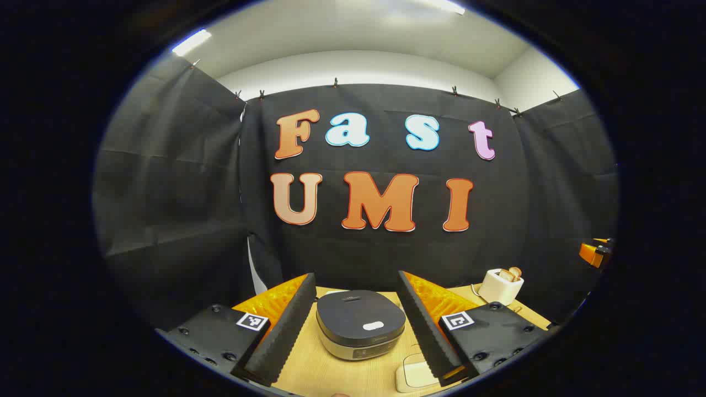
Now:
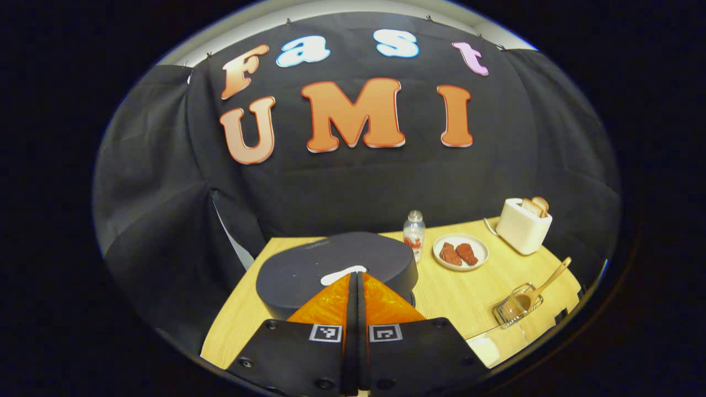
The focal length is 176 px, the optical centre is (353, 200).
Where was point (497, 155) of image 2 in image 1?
[487, 234]
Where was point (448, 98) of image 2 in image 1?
[454, 190]
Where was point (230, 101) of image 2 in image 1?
[282, 162]
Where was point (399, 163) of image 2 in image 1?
[407, 243]
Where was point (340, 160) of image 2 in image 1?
[364, 236]
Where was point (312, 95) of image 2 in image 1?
[351, 182]
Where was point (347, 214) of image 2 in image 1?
[361, 275]
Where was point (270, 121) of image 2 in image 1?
[315, 195]
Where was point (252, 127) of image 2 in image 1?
[299, 194]
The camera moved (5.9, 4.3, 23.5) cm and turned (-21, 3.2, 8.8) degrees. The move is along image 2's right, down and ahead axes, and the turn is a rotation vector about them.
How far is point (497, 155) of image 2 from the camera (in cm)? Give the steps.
Same point in image 1: (487, 234)
Lens distortion: too large to triangulate
Depth by eye ~ 58.0 cm
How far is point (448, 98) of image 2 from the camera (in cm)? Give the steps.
Same point in image 1: (454, 190)
Lens distortion: too large to triangulate
Depth by eye ~ 50.5 cm
